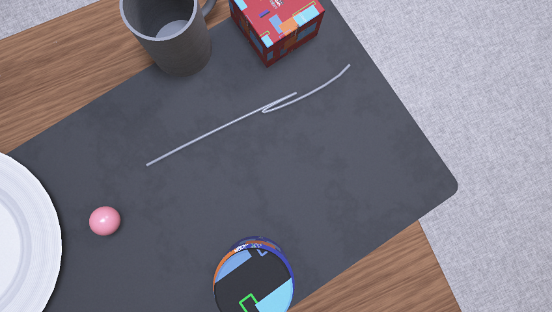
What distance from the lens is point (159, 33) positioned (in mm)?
476

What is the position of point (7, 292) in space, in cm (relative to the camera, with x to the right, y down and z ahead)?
(-28.9, 14.8, 43.9)

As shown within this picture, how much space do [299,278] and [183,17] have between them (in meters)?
0.326

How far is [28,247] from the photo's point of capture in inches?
17.40

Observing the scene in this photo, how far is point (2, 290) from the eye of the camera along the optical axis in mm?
440

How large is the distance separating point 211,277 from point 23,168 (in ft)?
0.783

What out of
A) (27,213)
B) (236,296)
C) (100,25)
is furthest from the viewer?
(100,25)

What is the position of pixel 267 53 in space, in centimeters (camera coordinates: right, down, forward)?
(-0.9, -10.9, 43.1)

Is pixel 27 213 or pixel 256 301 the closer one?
pixel 256 301

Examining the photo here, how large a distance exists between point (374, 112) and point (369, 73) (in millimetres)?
48

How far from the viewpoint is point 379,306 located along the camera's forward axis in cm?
45.5

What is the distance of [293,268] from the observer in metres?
0.456

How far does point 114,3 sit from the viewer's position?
48.2 cm

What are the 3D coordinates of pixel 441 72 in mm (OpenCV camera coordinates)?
(566, -287, 1397)

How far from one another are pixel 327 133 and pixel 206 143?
5.53 inches

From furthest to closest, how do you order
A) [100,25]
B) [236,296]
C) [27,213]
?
[100,25], [27,213], [236,296]

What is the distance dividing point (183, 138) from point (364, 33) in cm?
109.7

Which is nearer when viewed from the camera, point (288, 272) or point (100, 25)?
point (288, 272)

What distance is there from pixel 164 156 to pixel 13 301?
21.9 centimetres

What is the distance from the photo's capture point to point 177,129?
469mm

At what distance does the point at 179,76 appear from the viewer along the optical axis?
1.553 ft

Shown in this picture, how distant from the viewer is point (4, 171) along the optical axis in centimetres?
44.5

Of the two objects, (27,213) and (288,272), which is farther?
(27,213)
